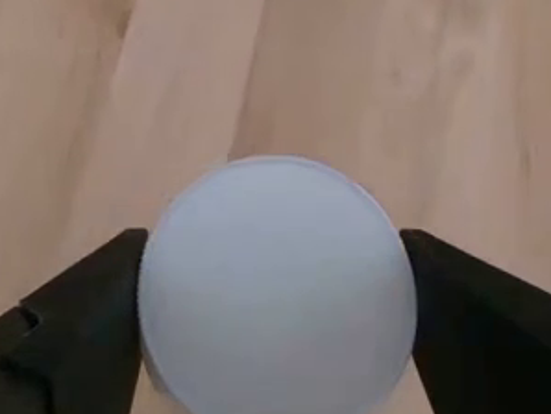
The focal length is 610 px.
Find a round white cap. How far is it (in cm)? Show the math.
Pixel: (274, 287)
Edges: (139, 302), (415, 302)
Size in the image = 415 - 139 = 276 px
Physical size ~ 4.2 cm
Depth = focal length * physical size / size in the image = 610 * 4.2 / 276 = 9.3 cm
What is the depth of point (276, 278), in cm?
9.3
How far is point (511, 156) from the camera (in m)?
0.220
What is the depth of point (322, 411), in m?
0.088
